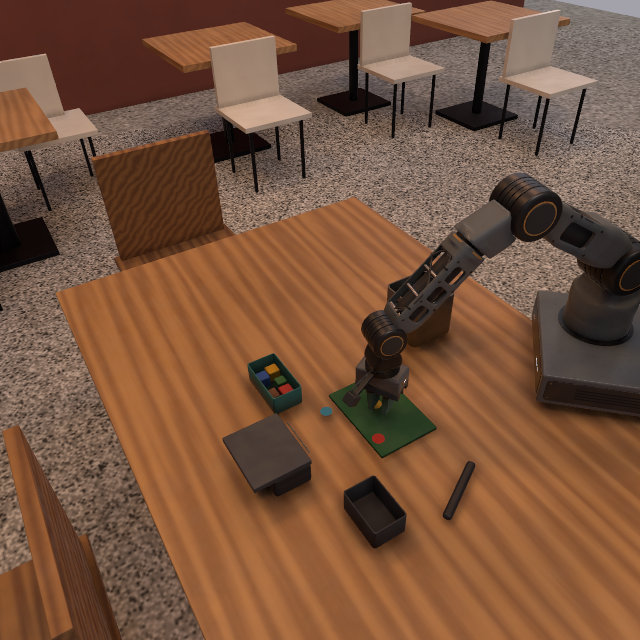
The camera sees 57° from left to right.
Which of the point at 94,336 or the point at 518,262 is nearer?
the point at 94,336

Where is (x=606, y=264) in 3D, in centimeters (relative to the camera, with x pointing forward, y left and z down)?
(114.6, -55.7, -10.8)

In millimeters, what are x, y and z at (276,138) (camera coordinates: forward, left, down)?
(3938, 290, -1212)

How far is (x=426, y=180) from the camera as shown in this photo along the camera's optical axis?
3.735m

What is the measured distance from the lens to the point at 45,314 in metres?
2.779

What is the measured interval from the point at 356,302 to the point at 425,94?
3.968m

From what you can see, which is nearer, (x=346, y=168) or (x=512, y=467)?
(x=512, y=467)

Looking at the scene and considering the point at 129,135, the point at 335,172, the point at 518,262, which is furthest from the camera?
the point at 129,135

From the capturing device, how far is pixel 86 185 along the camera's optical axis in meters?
3.832

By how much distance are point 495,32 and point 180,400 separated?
11.506 feet

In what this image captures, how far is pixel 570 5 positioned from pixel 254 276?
7574 mm

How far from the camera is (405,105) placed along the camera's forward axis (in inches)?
188.54

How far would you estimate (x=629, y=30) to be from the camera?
249.85 inches

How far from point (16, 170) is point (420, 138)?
2.830 meters

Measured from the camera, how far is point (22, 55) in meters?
4.385

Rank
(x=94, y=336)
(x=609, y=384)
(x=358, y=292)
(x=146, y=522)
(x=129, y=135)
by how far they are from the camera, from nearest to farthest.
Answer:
(x=609, y=384) → (x=94, y=336) → (x=358, y=292) → (x=146, y=522) → (x=129, y=135)

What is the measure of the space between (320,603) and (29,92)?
3.155m

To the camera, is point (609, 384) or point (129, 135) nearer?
point (609, 384)

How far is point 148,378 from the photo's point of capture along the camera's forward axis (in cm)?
136.3

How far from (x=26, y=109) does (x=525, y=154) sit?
3040 mm

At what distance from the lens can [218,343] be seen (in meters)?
1.451

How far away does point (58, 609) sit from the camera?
845 mm

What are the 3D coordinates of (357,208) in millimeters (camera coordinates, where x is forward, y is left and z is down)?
(1959, -125, -370)
